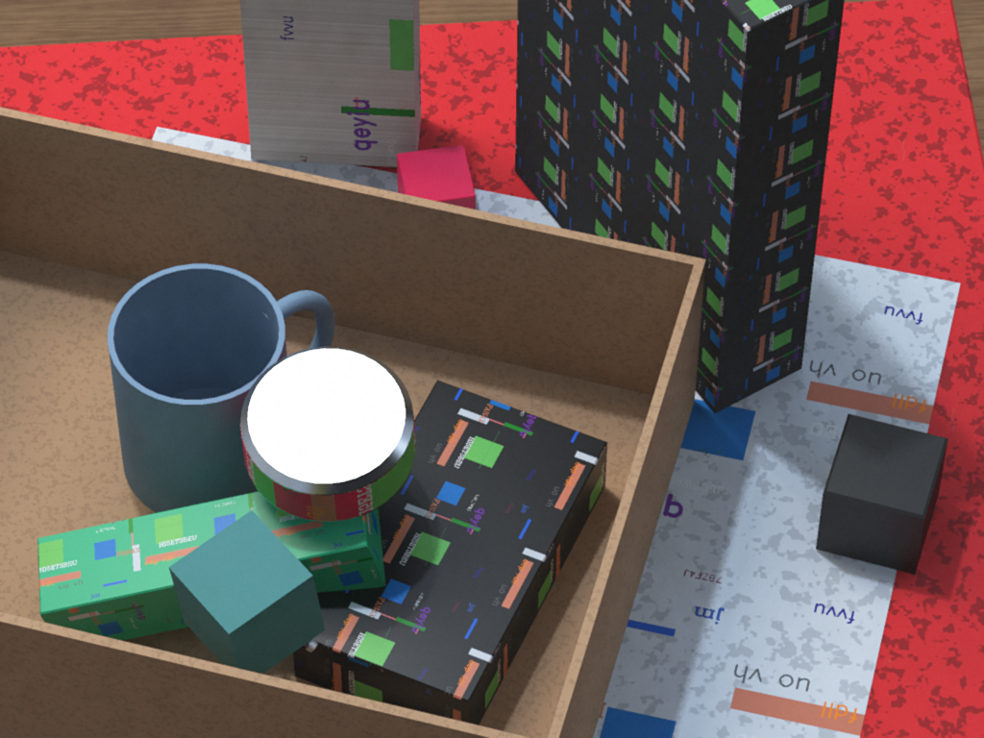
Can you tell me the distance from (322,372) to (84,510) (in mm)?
173

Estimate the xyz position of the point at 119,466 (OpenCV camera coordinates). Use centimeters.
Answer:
(-19.4, 5.1, 199.9)

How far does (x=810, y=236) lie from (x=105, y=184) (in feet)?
1.22

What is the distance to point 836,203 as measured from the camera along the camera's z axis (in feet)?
6.93

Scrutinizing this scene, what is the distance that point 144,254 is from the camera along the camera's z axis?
2.05 metres

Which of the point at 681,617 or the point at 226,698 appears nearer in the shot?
the point at 226,698

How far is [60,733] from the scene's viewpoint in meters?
1.87

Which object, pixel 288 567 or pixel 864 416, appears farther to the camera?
pixel 864 416

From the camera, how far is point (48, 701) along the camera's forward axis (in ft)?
6.07

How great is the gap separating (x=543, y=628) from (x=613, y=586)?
10.0 cm

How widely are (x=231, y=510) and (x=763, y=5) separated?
0.37 metres

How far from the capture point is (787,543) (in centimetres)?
197.6

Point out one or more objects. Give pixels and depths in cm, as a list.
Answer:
- mug (195, 357): 200.4 cm
- can (328, 433): 187.1 cm

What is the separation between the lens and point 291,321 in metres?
2.06

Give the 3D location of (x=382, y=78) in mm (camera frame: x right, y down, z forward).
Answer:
(-59, -156, 2065)

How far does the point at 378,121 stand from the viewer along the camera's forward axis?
82.45 inches

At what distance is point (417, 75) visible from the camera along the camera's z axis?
6.859ft

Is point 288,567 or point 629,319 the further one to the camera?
point 629,319
